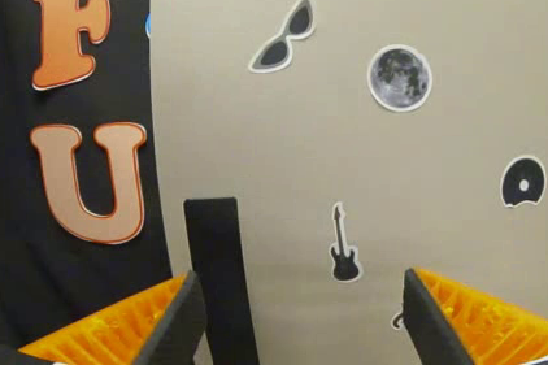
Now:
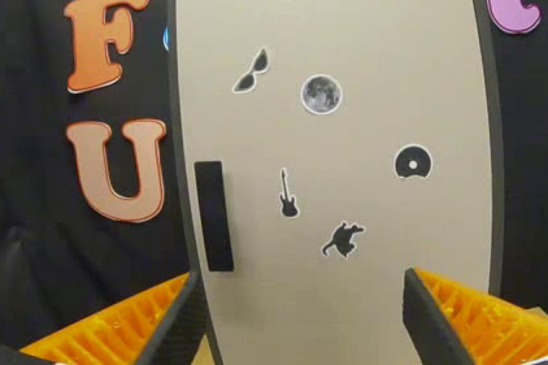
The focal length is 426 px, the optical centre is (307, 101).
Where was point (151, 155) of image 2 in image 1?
[128, 165]
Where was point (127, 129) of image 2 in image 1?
[100, 134]
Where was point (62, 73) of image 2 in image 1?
[28, 67]
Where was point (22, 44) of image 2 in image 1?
out of view
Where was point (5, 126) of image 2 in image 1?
out of view
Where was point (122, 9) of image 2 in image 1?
out of view
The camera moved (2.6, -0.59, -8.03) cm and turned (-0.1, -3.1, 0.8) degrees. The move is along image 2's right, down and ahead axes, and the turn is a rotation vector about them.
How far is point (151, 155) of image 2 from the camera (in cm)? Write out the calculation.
In image 1: (128, 165)
Lens distortion: too large to triangulate
Depth: about 86.5 cm
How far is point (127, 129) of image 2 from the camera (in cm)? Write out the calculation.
In image 1: (100, 134)
Lens distortion: too large to triangulate
Depth: about 87.7 cm
